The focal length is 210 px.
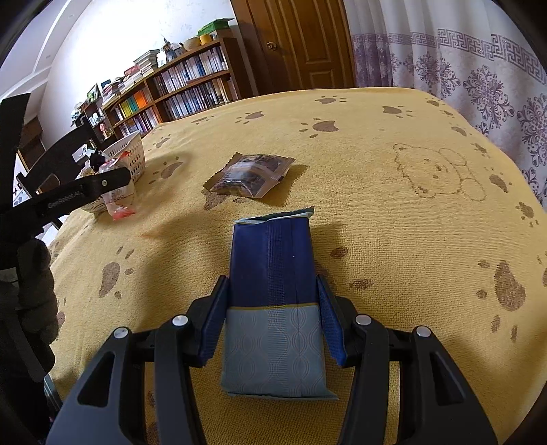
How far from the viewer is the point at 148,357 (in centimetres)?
6.0

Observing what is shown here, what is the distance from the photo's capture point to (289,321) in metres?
0.10

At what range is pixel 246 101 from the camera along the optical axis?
469 mm

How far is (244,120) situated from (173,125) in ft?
0.83

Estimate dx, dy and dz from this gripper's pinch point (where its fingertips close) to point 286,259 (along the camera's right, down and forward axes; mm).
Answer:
(7, -17, -10)

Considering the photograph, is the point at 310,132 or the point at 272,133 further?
the point at 272,133

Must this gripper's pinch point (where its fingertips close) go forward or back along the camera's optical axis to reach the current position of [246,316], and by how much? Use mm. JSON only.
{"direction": "back", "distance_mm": 29}

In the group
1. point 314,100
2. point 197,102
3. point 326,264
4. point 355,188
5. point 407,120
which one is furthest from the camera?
point 197,102

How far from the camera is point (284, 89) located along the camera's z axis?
4.618ft

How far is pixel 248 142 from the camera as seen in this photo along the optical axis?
0.29m

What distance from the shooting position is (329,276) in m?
0.13

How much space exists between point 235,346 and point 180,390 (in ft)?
0.17

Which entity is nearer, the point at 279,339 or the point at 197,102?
the point at 279,339

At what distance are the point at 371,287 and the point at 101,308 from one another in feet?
0.80

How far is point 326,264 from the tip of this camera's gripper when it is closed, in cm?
3.8

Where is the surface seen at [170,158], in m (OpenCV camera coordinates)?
(-0.183, -0.120, 0.335)

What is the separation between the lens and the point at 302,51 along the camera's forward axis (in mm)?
1142

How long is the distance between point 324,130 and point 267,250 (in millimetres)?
217

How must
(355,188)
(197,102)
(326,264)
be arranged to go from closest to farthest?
1. (326,264)
2. (355,188)
3. (197,102)

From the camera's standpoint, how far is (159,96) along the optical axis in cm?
143.6

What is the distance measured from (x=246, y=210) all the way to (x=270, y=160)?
0.06 metres

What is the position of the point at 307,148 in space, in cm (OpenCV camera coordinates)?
(4.3, -9.3, 24.1)

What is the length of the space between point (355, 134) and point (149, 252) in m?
0.28

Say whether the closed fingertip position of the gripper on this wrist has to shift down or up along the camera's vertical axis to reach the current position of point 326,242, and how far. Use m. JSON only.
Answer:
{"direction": "up", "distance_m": 0.024}

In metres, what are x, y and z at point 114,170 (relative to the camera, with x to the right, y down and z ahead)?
(-0.147, -0.051, 0.150)

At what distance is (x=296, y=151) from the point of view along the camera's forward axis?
0.24 metres

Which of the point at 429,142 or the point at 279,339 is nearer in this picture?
the point at 279,339
